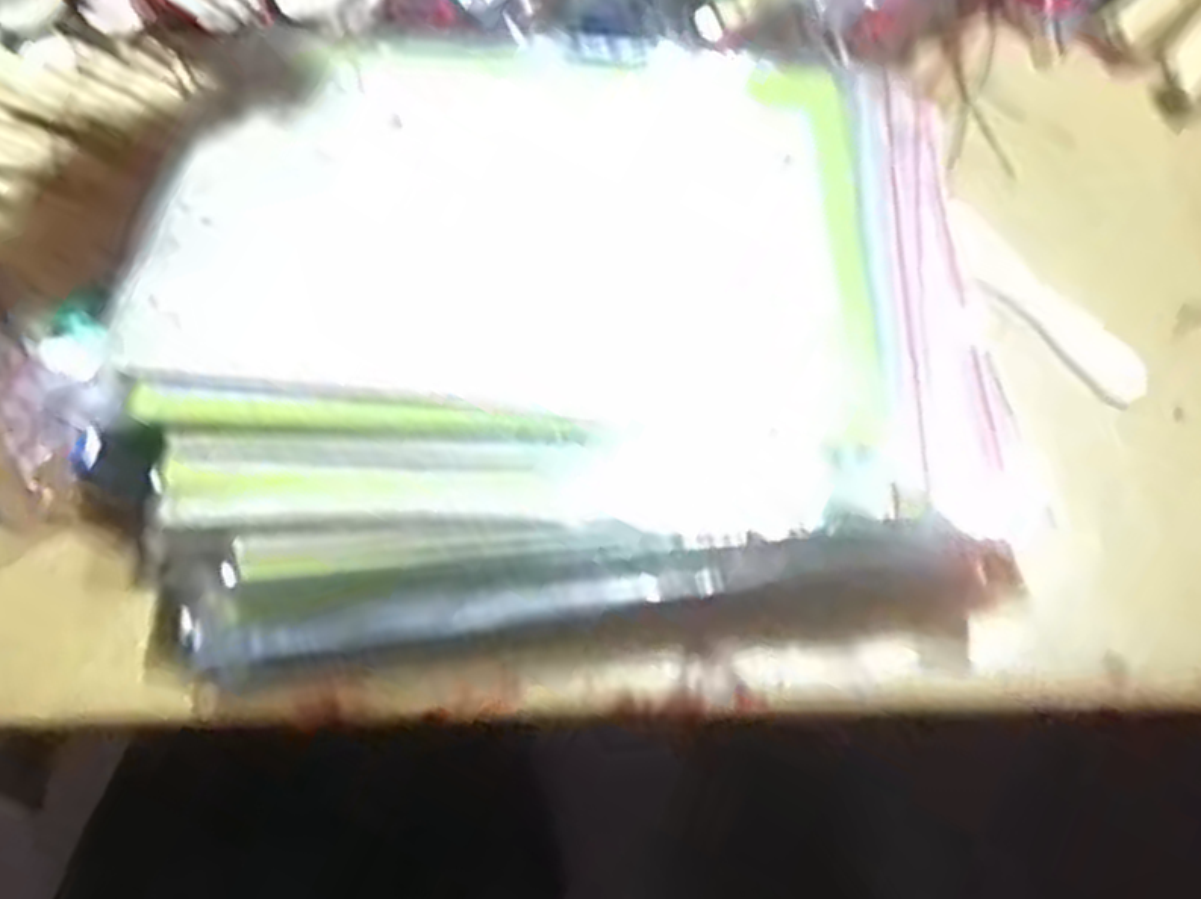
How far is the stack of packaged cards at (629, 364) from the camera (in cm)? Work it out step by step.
Opposite edges: (108, 346), (989, 352)
True size ≈ 28.1 cm
Size in the image = √((989 − 108)² + (352 − 346)²) = 881 px
Focal length ≈ 1210 px
Distance = focal length × true size ÷ size in the image = 1210 × 28.1 ÷ 881 = 38.6 cm
